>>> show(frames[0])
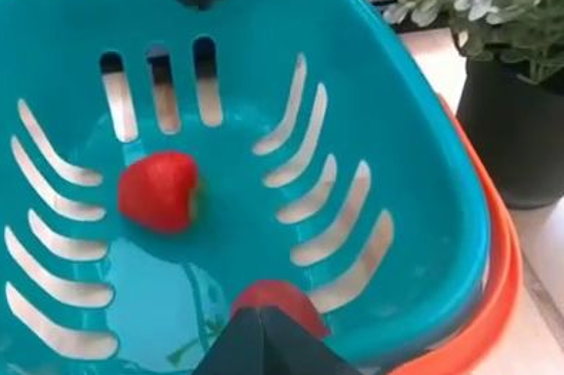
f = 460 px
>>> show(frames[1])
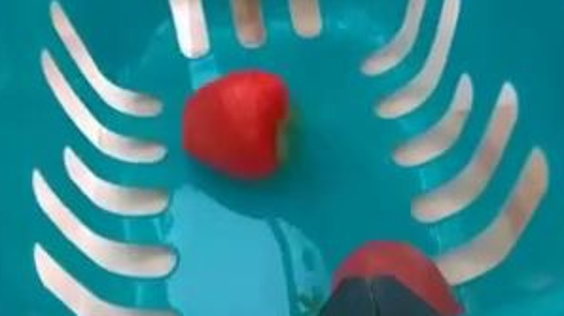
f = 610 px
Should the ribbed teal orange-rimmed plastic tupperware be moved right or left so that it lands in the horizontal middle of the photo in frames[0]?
right
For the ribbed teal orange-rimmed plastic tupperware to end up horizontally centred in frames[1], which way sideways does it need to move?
right
